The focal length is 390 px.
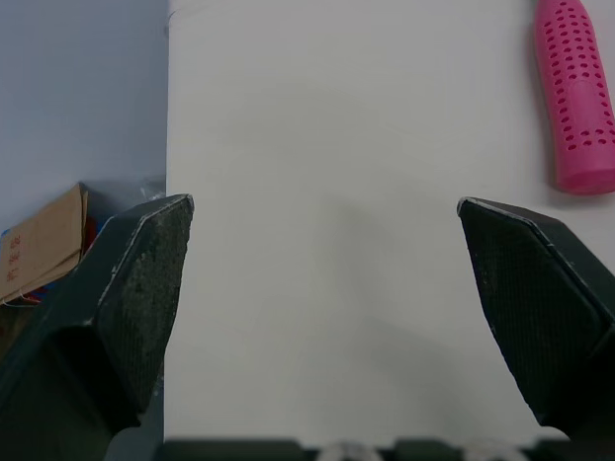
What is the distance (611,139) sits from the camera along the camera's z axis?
13.9 cm

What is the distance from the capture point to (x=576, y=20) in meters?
0.171

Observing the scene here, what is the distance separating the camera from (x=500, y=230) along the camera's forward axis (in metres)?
0.079

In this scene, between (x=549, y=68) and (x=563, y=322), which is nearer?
(x=563, y=322)

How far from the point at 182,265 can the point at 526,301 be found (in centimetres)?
7.3

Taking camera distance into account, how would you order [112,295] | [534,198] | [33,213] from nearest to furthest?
[112,295]
[534,198]
[33,213]

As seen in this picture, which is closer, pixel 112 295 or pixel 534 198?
pixel 112 295

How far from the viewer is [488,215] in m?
0.085

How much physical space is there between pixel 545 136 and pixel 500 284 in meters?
0.114

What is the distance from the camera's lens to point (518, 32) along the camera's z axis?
0.192 meters

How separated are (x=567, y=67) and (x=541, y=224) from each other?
0.136 metres

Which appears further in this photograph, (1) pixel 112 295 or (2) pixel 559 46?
(2) pixel 559 46

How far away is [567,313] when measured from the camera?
6.1 cm

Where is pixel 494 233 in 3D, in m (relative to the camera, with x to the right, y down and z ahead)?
(0.040, 0.001, 0.082)

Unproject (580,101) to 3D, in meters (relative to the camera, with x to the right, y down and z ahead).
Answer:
(0.110, -0.052, 0.153)

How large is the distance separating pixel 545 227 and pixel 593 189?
96 millimetres

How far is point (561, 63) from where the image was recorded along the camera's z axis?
0.548ft

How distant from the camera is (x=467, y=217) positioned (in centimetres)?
9.6

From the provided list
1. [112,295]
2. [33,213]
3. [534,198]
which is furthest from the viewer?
[33,213]

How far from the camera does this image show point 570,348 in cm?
6.0

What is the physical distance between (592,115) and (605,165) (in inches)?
0.96

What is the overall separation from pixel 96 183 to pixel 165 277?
911 mm

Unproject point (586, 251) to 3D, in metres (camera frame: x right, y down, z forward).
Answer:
(0.048, 0.004, 0.065)
